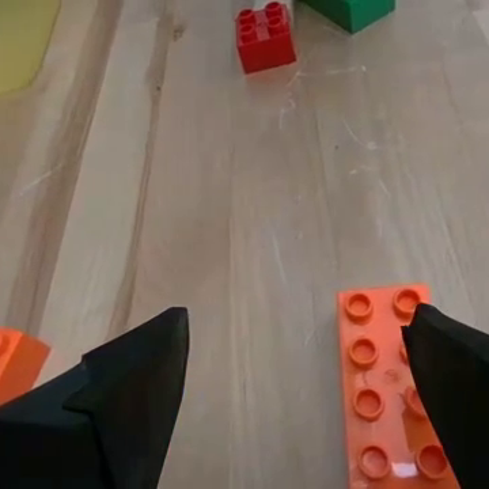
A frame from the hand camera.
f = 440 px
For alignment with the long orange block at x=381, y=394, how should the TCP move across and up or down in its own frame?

26 millimetres right, 32 millimetres down

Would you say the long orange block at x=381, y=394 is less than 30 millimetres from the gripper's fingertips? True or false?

false

